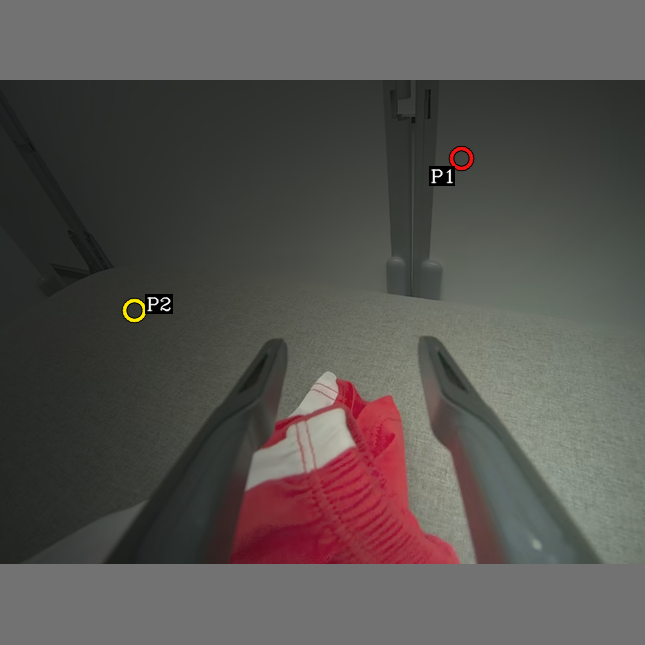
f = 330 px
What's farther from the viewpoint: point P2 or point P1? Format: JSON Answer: {"value": "point P1"}
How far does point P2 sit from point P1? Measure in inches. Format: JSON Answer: {"value_in": 18.9}
